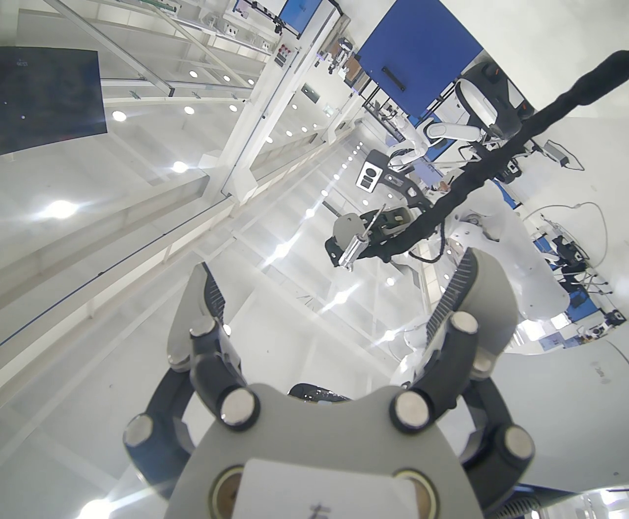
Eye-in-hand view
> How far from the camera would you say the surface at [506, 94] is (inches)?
around 60 in
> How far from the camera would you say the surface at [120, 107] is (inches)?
around 162 in
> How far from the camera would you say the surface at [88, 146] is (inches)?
around 144 in
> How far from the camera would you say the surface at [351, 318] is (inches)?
around 209 in
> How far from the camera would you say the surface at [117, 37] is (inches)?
around 160 in
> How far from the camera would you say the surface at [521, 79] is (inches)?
around 21 in
